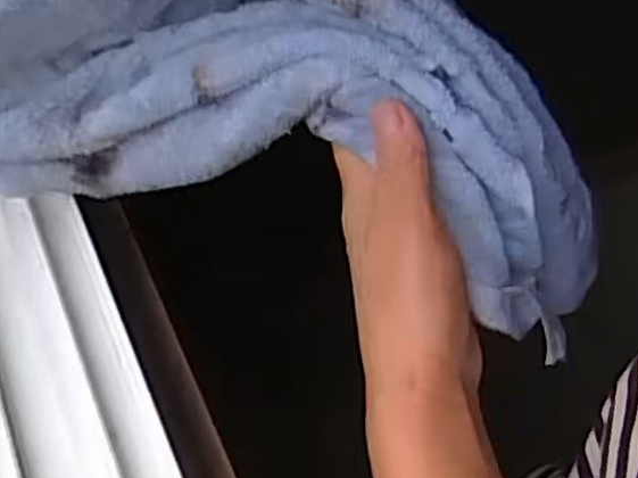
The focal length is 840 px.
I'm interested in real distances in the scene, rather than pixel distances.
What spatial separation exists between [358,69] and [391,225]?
0.07 meters

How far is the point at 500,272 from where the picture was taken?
1.163ft

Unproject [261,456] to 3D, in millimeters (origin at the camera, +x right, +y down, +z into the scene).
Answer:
(-39, 152, 577)

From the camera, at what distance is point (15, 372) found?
1.121 ft

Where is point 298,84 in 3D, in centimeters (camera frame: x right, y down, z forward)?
(-0.7, -6.1, 34.5)

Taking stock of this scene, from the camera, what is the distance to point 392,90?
34.0cm

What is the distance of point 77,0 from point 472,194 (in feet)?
0.55

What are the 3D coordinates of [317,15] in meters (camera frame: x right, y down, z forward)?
(0.001, -0.089, 0.352)

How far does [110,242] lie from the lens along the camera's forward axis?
41.9 centimetres

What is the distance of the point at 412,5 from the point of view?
341 millimetres

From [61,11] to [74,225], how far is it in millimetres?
85

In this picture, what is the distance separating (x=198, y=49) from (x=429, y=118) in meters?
0.10

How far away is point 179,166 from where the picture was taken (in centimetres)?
36.8

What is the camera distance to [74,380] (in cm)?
33.1

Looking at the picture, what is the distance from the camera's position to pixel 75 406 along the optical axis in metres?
0.33

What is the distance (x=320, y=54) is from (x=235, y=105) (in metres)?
0.04

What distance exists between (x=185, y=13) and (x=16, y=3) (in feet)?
0.25

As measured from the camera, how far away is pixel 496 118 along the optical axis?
349 mm
